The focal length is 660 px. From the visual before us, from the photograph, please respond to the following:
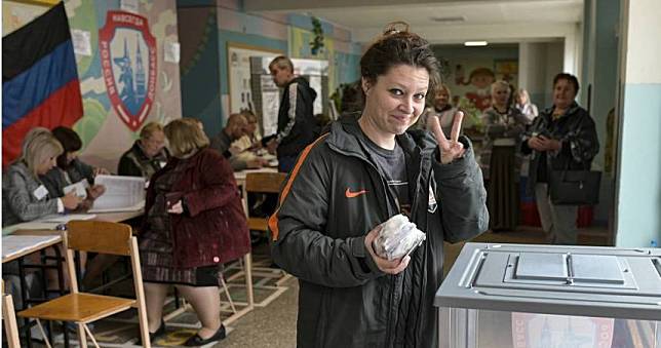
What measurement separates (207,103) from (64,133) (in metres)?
2.97

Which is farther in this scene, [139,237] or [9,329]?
[139,237]

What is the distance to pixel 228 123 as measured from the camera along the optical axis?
593 cm

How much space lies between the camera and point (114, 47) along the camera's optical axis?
537 cm

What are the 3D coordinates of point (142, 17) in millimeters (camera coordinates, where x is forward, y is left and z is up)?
(5785, 1652, 1369)

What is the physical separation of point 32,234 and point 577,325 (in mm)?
2960

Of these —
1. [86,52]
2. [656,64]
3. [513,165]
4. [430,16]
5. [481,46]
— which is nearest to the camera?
[656,64]

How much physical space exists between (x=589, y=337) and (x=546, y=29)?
10519mm

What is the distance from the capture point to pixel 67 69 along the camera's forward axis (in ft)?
15.7

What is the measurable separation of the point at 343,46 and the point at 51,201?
27.7ft

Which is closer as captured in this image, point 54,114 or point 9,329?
point 9,329

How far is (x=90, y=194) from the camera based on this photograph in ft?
13.3

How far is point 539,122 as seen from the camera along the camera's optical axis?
4.75 meters

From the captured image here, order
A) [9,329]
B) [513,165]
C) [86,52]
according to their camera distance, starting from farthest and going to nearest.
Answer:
1. [513,165]
2. [86,52]
3. [9,329]

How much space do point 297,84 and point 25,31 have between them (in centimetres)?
194

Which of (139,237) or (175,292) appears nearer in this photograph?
(139,237)

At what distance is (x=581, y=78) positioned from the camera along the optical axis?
306 inches

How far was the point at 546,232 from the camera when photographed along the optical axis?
5.05 m

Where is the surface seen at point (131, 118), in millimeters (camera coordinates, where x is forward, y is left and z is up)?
(5668, 1707, 476)

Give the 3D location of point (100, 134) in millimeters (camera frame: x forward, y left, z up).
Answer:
(5242, 1832, 310)

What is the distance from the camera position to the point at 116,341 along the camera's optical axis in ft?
12.1

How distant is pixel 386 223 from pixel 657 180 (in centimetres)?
244

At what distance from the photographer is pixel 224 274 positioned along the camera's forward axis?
4.99m
